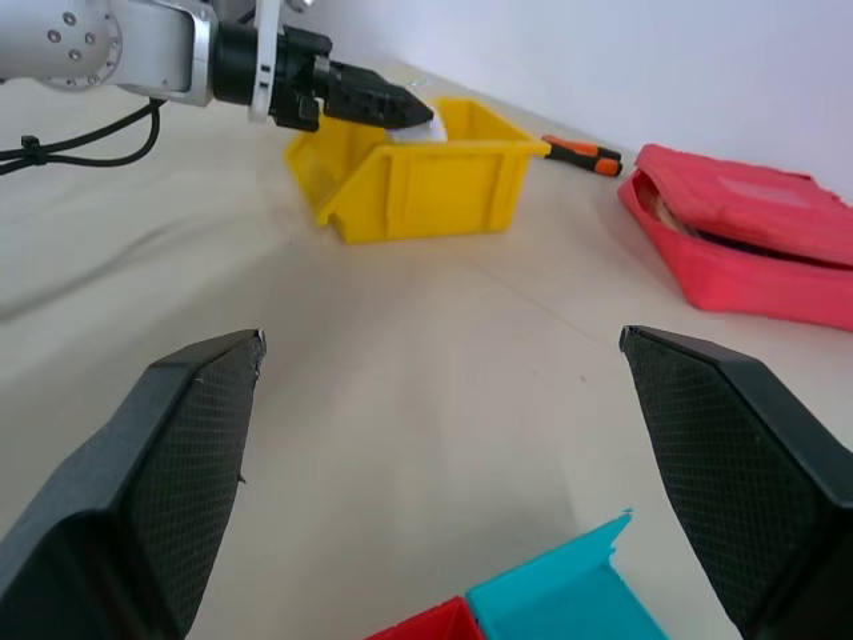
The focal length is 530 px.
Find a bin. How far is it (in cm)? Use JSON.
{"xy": [380, 190], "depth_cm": 38.6}
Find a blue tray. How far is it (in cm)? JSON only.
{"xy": [567, 594], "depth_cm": 19.5}
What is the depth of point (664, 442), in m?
0.086
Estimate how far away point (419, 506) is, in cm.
23.3
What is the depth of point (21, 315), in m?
0.297
